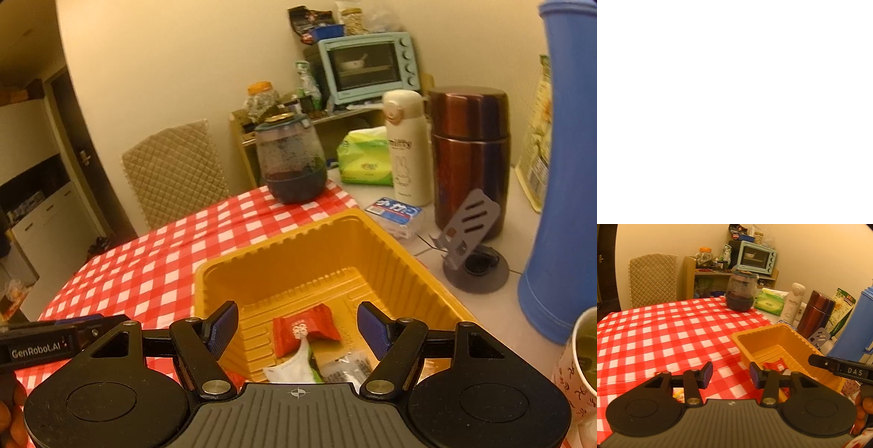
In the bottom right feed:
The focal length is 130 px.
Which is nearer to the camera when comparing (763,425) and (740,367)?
(763,425)

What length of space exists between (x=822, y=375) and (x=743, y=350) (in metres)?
0.245

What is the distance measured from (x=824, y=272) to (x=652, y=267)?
1396 mm

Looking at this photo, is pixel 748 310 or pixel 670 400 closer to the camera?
pixel 670 400

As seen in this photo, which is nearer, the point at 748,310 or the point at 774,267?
the point at 748,310

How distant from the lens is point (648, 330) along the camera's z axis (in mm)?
340

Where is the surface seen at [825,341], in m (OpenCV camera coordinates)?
(0.315, 0.028, 0.346)

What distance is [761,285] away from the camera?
1269 mm

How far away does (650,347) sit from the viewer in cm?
29.6

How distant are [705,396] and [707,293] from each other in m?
1.202

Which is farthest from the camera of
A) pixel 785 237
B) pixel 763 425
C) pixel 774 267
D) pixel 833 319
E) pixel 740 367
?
pixel 774 267

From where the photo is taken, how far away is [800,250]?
35.10 inches

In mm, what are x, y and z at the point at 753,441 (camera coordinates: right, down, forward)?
(8, 41, 34)

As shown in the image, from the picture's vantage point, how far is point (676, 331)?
0.366 m

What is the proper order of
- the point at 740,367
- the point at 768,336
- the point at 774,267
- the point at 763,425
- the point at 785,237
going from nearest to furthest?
1. the point at 763,425
2. the point at 740,367
3. the point at 768,336
4. the point at 785,237
5. the point at 774,267

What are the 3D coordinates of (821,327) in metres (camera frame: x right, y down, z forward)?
(0.346, -0.022, 0.407)

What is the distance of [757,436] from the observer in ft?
0.122

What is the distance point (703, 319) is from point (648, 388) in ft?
1.269

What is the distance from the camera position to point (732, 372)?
11.28 inches

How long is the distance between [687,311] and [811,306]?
0.475 metres

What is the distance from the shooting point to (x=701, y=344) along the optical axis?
34.6 cm

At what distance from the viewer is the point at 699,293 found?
1221mm

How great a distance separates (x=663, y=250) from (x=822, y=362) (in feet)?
4.387
